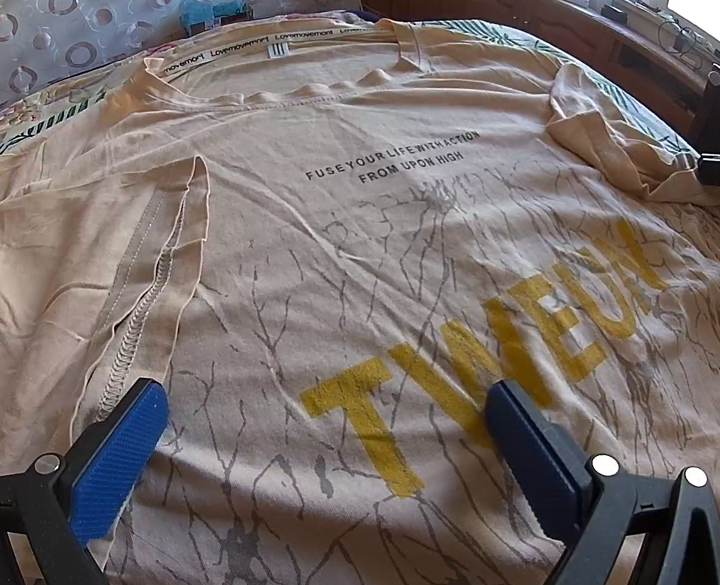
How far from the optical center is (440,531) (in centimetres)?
9.3

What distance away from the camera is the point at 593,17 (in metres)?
0.868

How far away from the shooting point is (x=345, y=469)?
103mm

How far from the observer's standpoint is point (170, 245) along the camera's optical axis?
5.67 inches

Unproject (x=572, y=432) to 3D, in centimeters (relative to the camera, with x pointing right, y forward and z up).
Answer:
(7.3, 10.9, -4.8)

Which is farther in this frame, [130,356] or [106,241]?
[106,241]

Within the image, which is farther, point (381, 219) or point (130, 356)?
point (381, 219)

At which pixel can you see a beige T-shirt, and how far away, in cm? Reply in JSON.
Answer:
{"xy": [335, 248], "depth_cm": 14.9}

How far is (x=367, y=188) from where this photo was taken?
171 mm

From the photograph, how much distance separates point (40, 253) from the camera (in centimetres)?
13.6

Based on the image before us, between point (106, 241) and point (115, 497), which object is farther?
point (106, 241)

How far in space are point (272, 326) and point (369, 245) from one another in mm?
51

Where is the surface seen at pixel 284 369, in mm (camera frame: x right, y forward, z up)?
(-24, 120, -25)

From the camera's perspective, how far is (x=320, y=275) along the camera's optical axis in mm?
142

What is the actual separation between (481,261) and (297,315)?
7.7 cm

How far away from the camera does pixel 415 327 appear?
0.132 m

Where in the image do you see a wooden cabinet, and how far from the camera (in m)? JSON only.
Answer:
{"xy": [519, 8], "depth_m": 1.081}

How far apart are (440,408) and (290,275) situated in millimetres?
72

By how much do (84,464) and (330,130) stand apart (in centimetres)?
19.2
